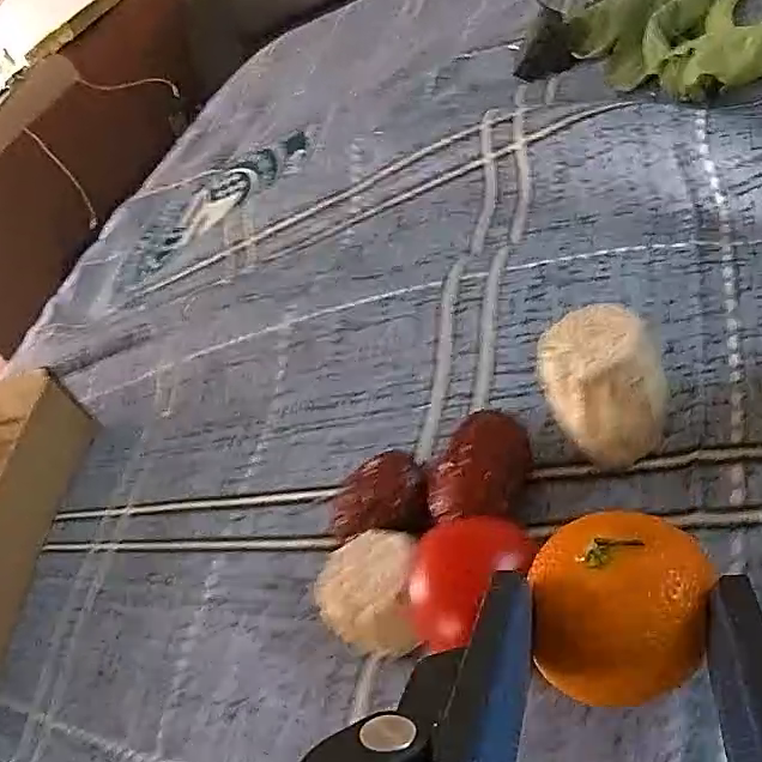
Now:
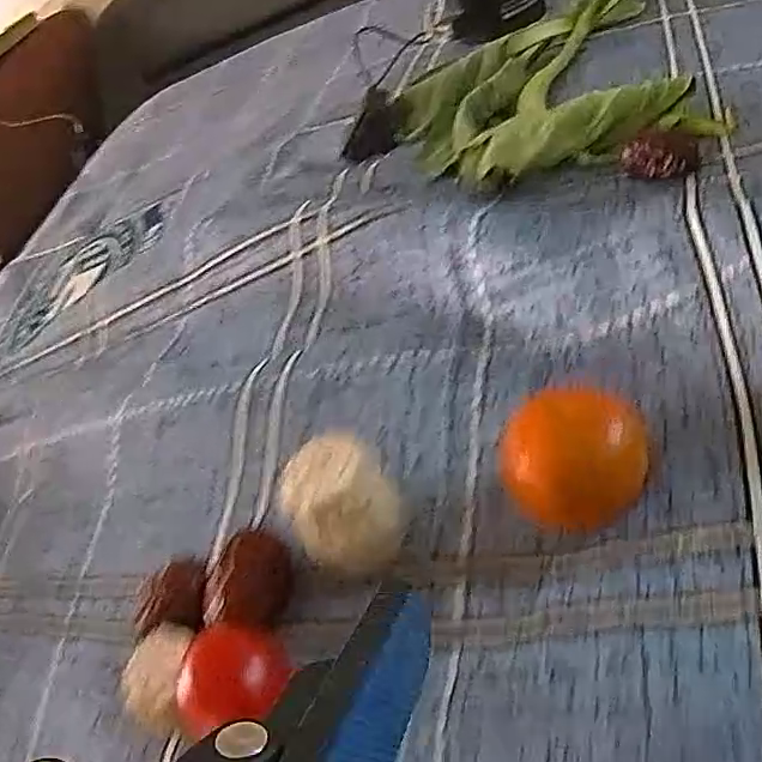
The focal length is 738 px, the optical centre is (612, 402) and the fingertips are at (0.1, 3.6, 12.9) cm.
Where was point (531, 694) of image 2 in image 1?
out of view
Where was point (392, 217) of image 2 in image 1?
[600, 118]
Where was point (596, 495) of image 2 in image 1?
out of view
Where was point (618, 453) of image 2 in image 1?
out of view
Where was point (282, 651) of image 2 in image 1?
[531, 548]
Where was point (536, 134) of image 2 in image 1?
[742, 47]
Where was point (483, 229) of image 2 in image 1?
[711, 126]
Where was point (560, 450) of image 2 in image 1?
out of view
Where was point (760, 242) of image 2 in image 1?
out of view
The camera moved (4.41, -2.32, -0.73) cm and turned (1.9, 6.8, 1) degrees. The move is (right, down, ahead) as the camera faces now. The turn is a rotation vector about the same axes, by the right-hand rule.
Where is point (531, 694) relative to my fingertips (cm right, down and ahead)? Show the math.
In image 1: out of view, so can't triangulate
Depth ≈ 14.4 cm
Right of the camera ≈ -1.7 cm
Down from the camera ≈ 6.0 cm
Offset = (right, down, depth) − fingertips = (-1.7, 6.0, 14.4) − (0.1, 3.6, 12.9) = (-1.8, 2.4, 1.5) cm
Between the fingers? no
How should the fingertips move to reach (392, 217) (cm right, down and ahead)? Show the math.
In image 1: (600, 118)
Lens distortion: too large to triangulate
Depth ≈ 25.0 cm
Right of the camera ≈ -7.9 cm
Down from the camera ≈ -6.6 cm
Offset = (right, down, depth) − fingertips = (-7.9, -6.6, 25.0) − (0.1, 3.6, 12.9) = (-8.0, -10.2, 12.1) cm
Between the fingers? no
